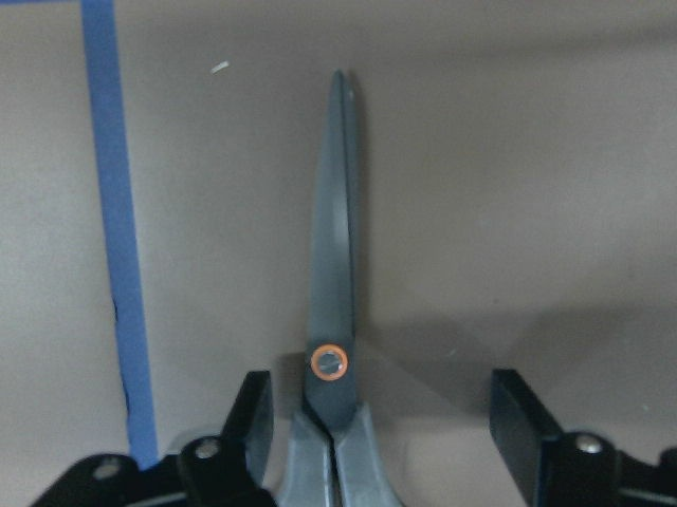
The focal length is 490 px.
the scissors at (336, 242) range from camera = 14.4 cm
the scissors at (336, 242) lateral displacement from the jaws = 1.4 cm to the left
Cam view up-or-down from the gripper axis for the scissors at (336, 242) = up
